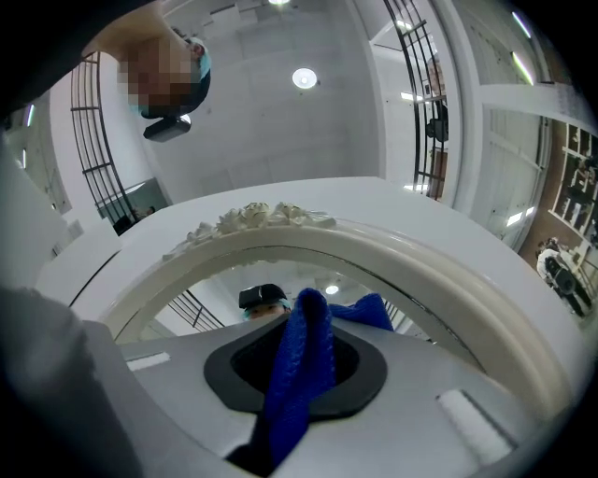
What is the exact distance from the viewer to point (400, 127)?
2.466m

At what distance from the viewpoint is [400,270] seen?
0.111 m

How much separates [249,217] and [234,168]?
12.976 feet

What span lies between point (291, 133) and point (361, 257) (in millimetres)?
3791

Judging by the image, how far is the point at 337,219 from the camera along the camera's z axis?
0.589ft

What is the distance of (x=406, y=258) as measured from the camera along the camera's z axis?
0.107m

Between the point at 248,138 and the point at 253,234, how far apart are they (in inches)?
152.00

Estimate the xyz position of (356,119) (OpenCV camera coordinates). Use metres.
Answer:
(1.410, -2.974, 2.648)

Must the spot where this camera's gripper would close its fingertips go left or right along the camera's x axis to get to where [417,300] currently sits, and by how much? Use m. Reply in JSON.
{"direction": "right", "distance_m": 0.113}

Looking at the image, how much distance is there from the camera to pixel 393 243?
12.3 cm

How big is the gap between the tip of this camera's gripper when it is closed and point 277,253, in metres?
0.129

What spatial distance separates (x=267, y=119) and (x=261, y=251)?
3854 millimetres

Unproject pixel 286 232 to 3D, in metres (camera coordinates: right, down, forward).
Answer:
(-0.017, -0.014, 0.205)

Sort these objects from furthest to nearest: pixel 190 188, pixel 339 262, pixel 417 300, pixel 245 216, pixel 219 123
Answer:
pixel 190 188, pixel 219 123, pixel 245 216, pixel 339 262, pixel 417 300

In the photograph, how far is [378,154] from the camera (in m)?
3.077

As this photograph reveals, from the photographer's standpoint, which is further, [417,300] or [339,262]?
[339,262]

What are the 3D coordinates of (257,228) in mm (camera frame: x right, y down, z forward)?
(-65, -23, 221)

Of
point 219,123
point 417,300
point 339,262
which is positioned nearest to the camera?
point 417,300

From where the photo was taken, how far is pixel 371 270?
138mm

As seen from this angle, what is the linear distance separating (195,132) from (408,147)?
5.545 meters

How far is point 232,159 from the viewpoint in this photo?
3.164 meters

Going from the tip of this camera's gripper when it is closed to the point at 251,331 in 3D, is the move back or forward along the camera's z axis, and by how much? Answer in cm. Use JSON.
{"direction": "back", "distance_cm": 3.3}

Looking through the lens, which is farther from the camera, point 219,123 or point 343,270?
point 219,123

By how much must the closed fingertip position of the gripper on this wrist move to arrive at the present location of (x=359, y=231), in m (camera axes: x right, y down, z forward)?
(0.076, -0.065, 0.045)

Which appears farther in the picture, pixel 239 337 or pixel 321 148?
pixel 321 148

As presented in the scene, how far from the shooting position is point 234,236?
22.5 centimetres

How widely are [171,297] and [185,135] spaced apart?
4.693m
